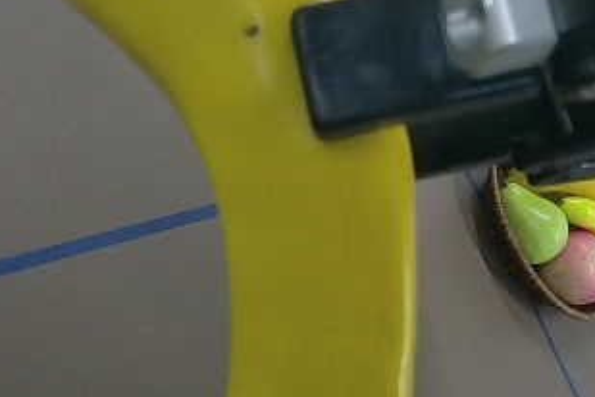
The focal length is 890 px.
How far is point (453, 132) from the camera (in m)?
0.197
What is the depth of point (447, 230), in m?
0.936
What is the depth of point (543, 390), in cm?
94.4
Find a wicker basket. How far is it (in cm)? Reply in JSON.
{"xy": [518, 264], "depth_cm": 96.5}
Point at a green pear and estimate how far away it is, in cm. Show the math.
Position in the image: (540, 224)
Edge pixels: (519, 185), (553, 254)
Size in pixels = √((553 − 519)² + (254 − 185)²) = 77 px
True size ≈ 8.2 cm
Depth = focal length × true size ÷ size in pixels = 890 × 8.2 ÷ 77 = 94.8 cm
